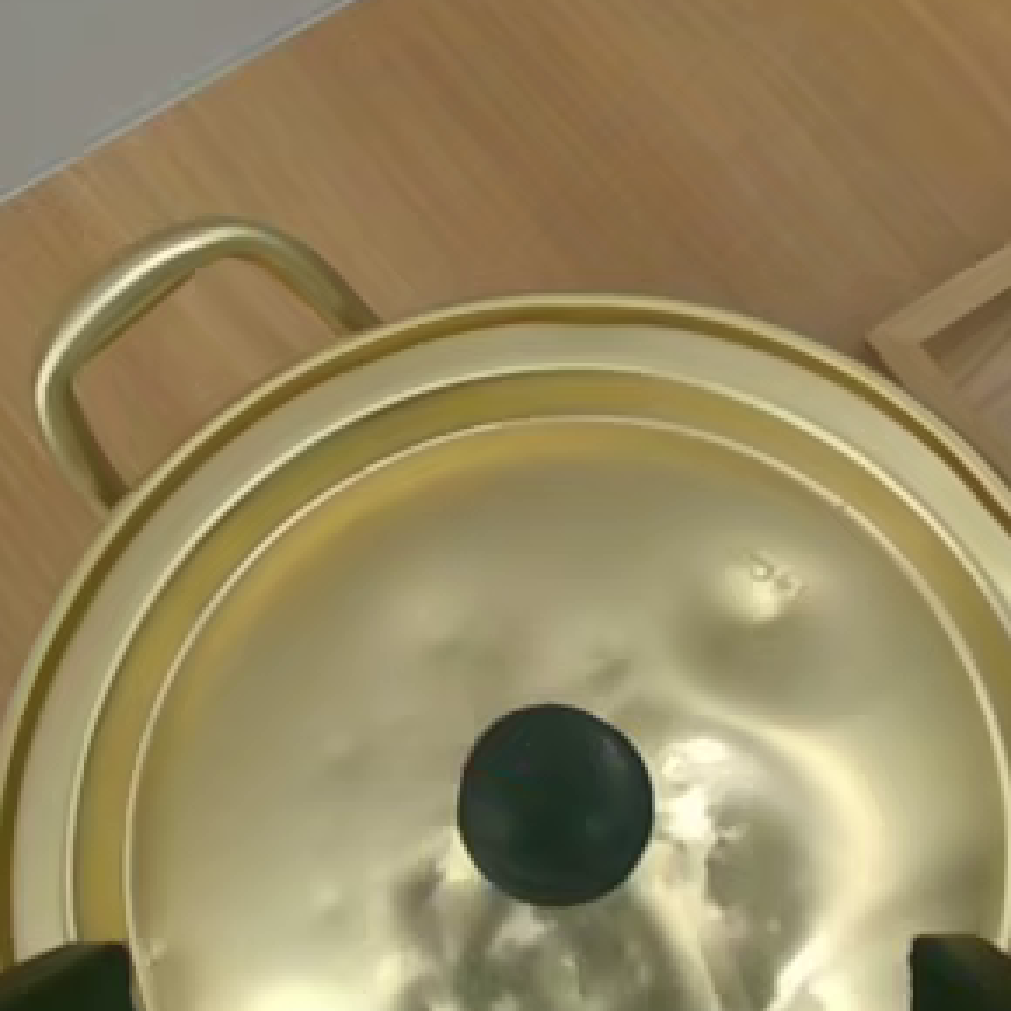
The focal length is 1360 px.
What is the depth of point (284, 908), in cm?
19.6
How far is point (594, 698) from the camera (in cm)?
20.1
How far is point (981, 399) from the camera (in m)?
0.283
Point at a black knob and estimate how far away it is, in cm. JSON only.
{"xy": [556, 803], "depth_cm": 17.1}
